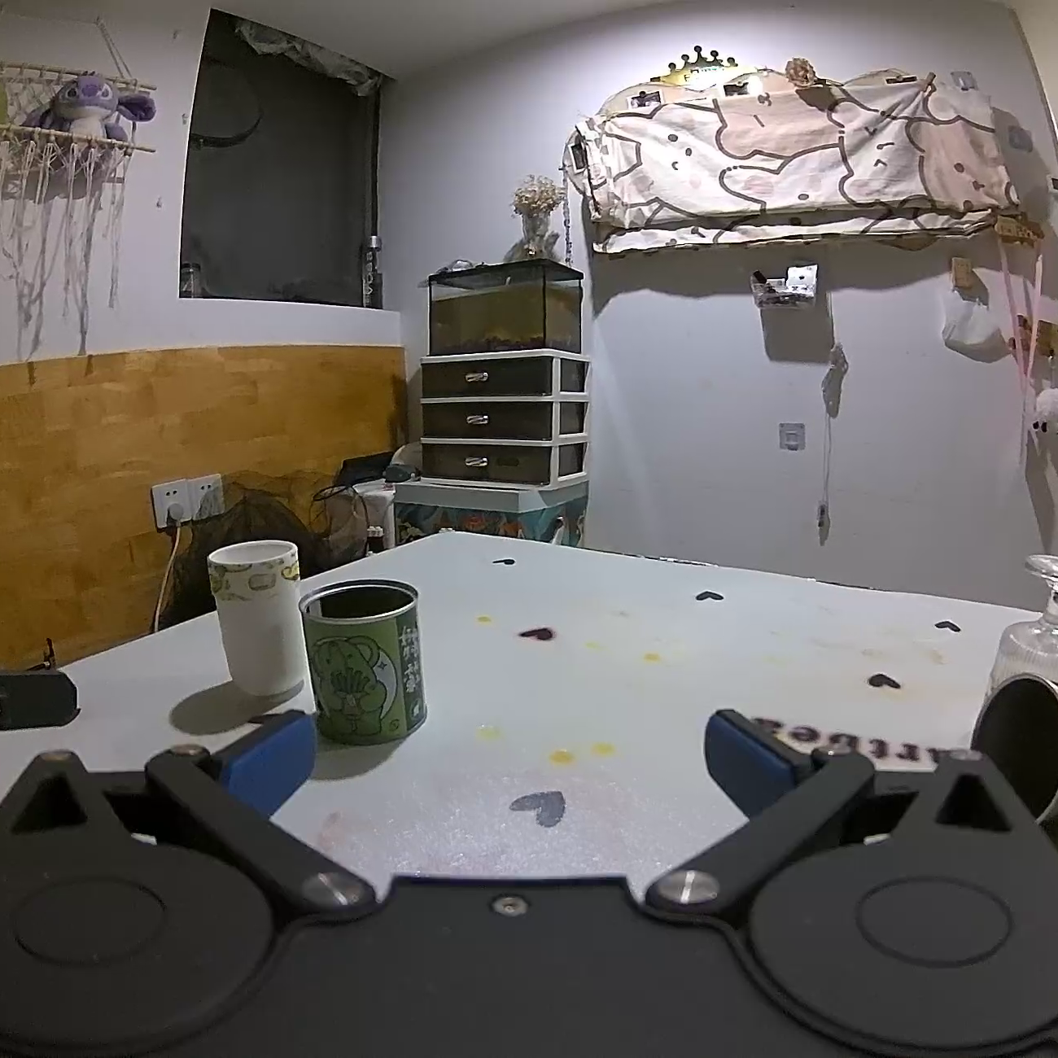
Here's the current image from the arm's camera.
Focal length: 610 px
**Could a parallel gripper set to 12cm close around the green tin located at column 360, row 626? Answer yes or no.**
yes

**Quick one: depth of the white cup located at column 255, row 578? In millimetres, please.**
Around 366mm.

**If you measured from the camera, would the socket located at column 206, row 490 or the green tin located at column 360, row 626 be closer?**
It looks like the green tin is nearer.

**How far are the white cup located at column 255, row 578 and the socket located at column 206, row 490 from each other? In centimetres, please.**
Just about 89.6cm.

